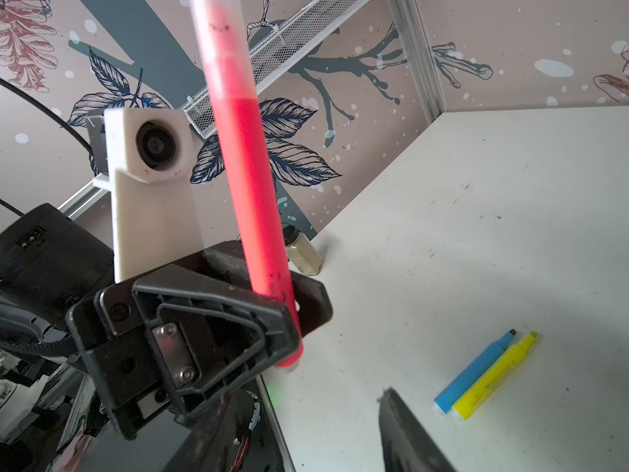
To widen the gripper's gap from the yellow pen @ (488,383), is a move to the left or to the right needed? Left.
Quick one: left or right to back the gripper off from the blue pen @ (453,393)? Left.
